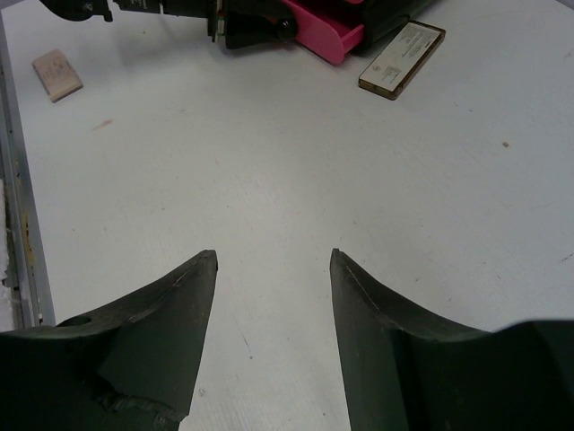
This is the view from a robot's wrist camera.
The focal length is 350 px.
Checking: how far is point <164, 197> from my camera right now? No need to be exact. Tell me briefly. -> Approximately 39 cm.
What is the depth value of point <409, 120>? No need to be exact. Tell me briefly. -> Looks like 39 cm.
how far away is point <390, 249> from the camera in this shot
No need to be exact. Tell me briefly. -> Approximately 33 cm.
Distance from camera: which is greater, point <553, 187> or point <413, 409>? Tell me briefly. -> Looks like point <553, 187>.
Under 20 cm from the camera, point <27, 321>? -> no
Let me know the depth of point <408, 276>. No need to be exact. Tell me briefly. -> Point <408, 276> sits about 31 cm away.
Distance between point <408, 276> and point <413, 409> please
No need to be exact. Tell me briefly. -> I'd say 26 cm.
